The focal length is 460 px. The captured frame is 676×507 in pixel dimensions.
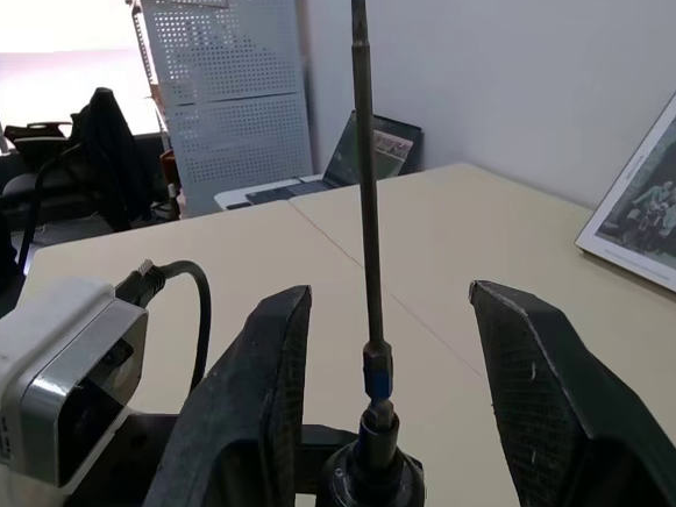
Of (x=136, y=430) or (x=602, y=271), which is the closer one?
(x=136, y=430)

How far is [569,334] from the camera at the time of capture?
0.235 ft

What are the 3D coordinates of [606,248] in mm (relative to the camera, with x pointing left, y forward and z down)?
(-334, 564, -7)

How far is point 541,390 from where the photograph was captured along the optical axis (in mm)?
68

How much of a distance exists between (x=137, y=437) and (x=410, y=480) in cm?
9.7

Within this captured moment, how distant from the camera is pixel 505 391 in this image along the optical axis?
3.22 inches

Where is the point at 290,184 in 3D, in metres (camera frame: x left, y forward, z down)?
(0.148, 1.443, -0.219)

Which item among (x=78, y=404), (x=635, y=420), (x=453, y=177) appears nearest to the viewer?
(x=635, y=420)

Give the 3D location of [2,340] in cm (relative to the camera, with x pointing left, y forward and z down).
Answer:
(8.4, 11.6, 2.2)

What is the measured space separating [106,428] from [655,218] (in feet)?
1.976

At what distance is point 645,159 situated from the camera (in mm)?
576

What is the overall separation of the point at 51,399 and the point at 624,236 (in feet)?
2.010

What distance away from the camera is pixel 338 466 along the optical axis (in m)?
0.125

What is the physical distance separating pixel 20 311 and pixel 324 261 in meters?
0.508

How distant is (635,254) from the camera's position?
53.5cm

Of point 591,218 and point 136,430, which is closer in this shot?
point 136,430

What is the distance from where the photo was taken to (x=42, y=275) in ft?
2.077

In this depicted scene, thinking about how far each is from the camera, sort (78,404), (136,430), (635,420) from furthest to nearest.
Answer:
1. (136,430)
2. (78,404)
3. (635,420)

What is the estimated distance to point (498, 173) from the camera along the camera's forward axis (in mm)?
941

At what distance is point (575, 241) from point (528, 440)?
0.601 meters

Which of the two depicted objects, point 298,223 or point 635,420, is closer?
point 635,420

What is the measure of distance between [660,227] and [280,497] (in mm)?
603

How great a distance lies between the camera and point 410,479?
0.400 feet
